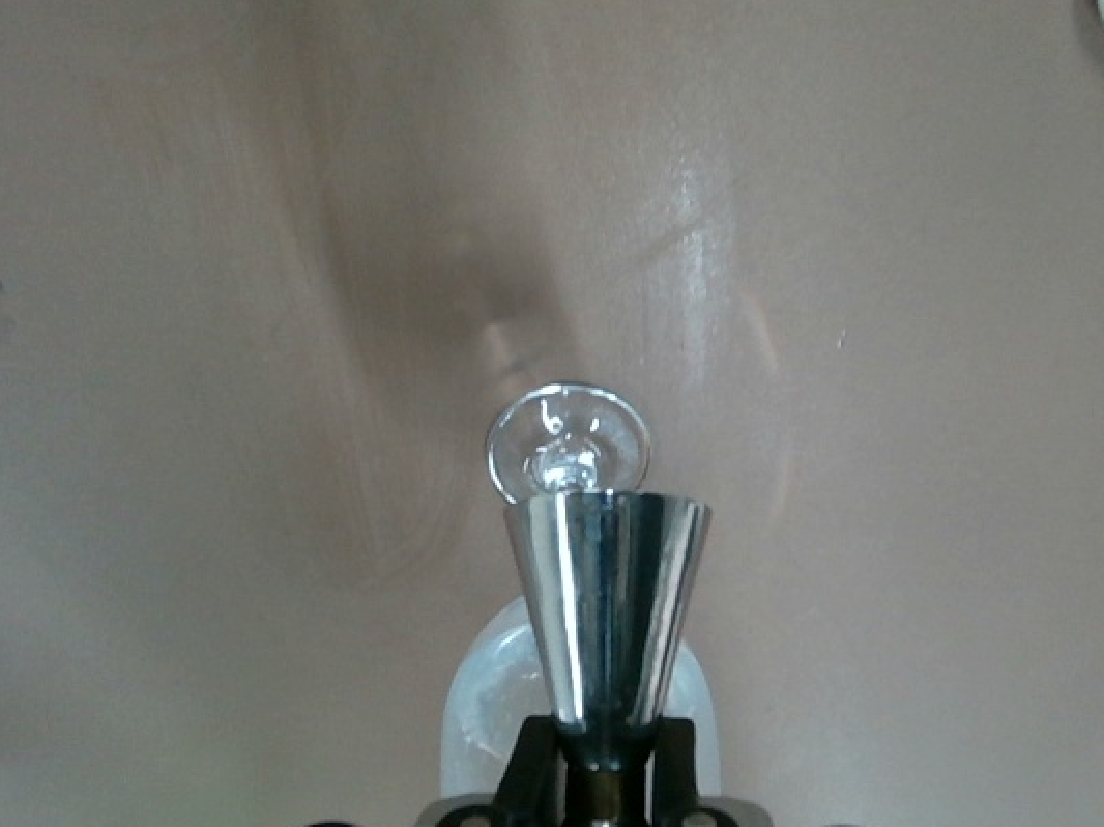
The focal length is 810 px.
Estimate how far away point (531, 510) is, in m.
0.147
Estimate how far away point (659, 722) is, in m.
0.154
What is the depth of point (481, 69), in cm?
25.3
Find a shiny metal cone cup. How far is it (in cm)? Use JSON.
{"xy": [605, 558], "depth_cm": 14.2}
